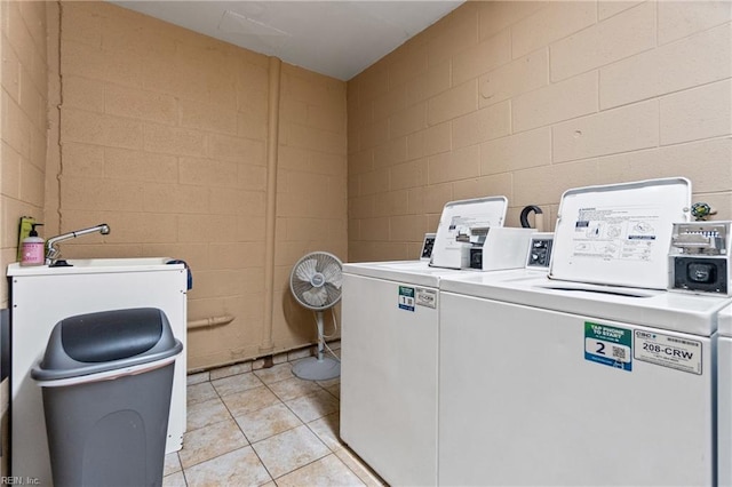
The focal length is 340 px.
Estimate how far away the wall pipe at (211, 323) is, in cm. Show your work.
Edge pixels: (187, 327), (234, 319)
Real span: about 35.6 cm
Span in the image = sqrt((234 - 187)^2 + (327 - 319)^2) = 48 px
Depth = focal length * real span / span in the image = 340 * 35.6 / 48 = 252.2 cm
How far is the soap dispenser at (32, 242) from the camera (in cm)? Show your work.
Edge pixels: (34, 223), (32, 265)
Real span: about 18.5 cm
Span in the image = sqrt((34 - 32)^2 + (265 - 223)^2) = 42 px
Depth = focal length * real span / span in the image = 340 * 18.5 / 42 = 149.8 cm
